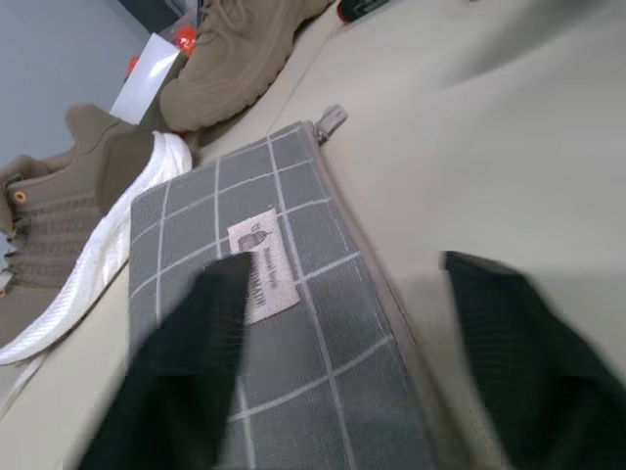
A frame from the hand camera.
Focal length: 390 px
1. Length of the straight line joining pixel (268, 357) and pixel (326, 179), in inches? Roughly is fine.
Roughly 4 inches.
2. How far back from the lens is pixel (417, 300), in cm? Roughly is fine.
Roughly 13 centimetres.
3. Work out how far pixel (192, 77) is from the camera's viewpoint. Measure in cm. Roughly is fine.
Roughly 35 centimetres.
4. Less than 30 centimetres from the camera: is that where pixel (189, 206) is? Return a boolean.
True
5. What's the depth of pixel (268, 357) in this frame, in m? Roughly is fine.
Roughly 0.14 metres.
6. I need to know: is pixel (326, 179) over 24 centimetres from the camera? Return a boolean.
False
